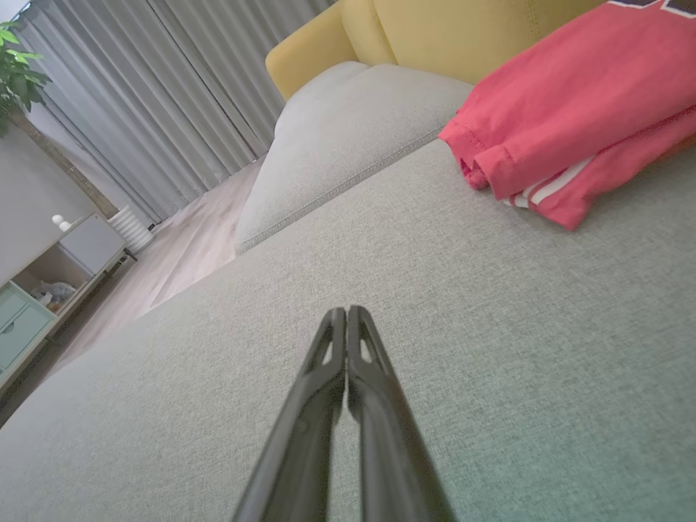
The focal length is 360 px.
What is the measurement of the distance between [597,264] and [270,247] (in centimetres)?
31.8

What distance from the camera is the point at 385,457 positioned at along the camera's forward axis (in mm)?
58

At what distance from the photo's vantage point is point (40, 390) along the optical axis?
0.503 m

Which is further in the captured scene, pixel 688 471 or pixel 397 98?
pixel 397 98

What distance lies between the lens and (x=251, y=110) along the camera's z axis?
11.347ft

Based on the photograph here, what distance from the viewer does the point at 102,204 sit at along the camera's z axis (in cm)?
310.5

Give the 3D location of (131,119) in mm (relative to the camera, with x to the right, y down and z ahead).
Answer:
(-2047, -1333, 3417)

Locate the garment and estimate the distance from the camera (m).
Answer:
(603, 109), 0.193 m

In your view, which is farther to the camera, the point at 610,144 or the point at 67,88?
the point at 67,88

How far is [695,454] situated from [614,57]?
0.695 feet

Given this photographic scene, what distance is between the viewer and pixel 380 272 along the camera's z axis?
25.3cm

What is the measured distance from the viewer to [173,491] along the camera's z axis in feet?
0.651

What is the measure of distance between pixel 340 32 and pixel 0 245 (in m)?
2.667

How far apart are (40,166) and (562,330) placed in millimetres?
3909

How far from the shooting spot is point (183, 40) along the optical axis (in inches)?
123.83

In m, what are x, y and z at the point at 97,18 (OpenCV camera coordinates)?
(-2.098, -2.035, 3.016)

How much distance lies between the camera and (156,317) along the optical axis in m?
0.436

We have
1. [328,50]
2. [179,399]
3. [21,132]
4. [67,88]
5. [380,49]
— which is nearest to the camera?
[179,399]
